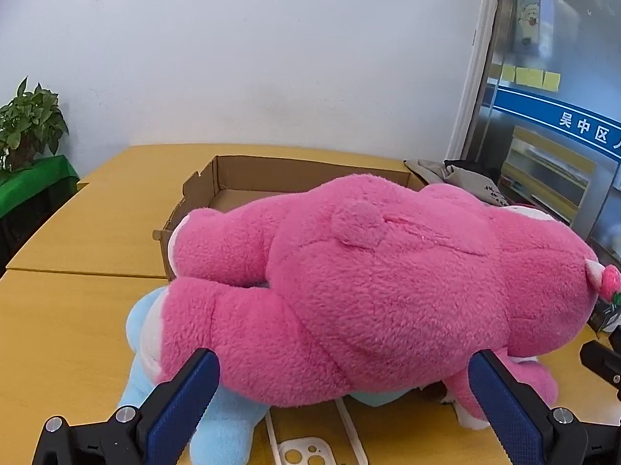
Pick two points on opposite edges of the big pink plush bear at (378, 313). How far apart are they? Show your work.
Real size ≈ 13.0 cm
Edge pixels: (373, 392), (387, 180)
Apparent size = √((387 − 373)² + (392 − 180)²) = 212 px
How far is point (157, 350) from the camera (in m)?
0.15
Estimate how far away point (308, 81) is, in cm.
92.9
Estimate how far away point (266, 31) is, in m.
0.78
